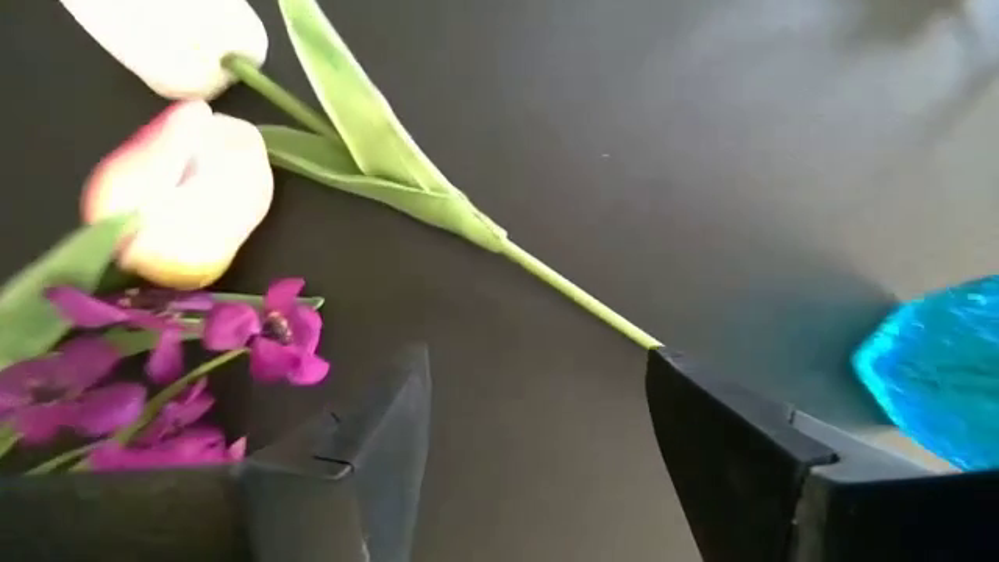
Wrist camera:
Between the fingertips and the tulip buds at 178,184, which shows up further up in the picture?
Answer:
The tulip buds at 178,184 is further up in the picture.
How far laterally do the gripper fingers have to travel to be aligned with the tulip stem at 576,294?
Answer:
Lining my fingers up with the tulip stem at 576,294 takes a sideways move of 1.3cm right.
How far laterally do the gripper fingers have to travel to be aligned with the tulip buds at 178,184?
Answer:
Lining my fingers up with the tulip buds at 178,184 takes a sideways move of 9.8cm left.
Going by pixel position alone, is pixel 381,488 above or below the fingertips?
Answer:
Pixel 381,488 appears below the fingertips in the frame.
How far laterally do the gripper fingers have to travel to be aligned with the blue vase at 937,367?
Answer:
Lining my fingers up with the blue vase at 937,367 takes a sideways move of 13.5cm right.
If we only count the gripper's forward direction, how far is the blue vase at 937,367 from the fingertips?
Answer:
Counting only the direction the gripper points, the blue vase at 937,367 is ahead of the jaw tips by 5.5cm.
